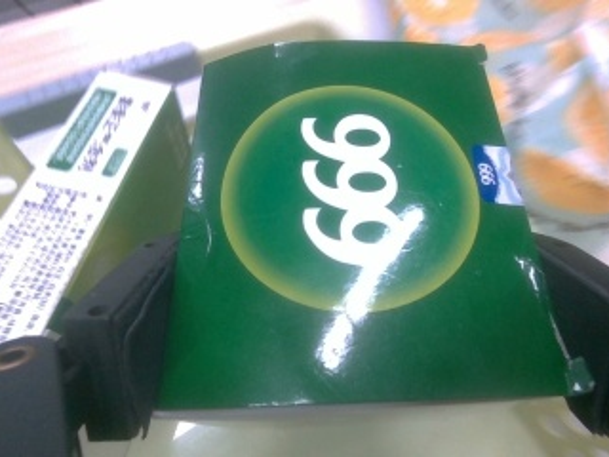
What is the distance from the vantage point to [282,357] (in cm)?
7.2

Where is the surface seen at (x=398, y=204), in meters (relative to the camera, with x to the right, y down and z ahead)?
(0.019, -0.005, 0.083)

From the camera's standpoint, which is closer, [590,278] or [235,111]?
[590,278]

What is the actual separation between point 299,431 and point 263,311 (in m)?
0.131

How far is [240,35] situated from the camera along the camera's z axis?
0.599ft

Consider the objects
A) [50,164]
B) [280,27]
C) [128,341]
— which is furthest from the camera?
[280,27]

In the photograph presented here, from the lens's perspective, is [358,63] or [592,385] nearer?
[592,385]

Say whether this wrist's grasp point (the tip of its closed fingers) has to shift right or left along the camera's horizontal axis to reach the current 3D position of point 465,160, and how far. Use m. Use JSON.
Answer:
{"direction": "right", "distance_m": 0.023}

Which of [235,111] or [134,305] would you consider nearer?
[134,305]

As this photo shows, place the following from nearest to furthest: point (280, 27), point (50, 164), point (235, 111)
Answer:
point (235, 111)
point (50, 164)
point (280, 27)

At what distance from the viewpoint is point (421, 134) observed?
3.55 inches

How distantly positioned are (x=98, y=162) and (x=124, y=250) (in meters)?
0.029

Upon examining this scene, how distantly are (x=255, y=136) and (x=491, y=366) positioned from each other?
0.212 ft

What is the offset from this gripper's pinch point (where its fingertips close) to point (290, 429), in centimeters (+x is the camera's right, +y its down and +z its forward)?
(-1.8, 8.2, 7.0)

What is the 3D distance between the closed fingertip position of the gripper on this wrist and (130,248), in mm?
72

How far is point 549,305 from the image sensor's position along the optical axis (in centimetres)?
7.5

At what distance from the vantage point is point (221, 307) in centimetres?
7.6

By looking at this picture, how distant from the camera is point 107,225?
0.124 meters

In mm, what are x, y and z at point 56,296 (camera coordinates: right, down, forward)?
(-66, 18, 110)

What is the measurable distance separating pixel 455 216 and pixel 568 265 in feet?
0.072

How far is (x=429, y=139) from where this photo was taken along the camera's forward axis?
8.9cm

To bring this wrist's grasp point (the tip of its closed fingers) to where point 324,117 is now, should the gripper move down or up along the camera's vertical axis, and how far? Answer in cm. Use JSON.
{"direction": "up", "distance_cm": 3.2}

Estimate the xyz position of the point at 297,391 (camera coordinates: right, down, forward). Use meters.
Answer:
(-0.001, 0.027, 0.069)

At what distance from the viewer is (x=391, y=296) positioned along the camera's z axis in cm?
7.6

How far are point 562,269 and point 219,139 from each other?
7.4 cm

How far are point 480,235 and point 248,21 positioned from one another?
155 millimetres

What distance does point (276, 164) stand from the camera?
0.088m
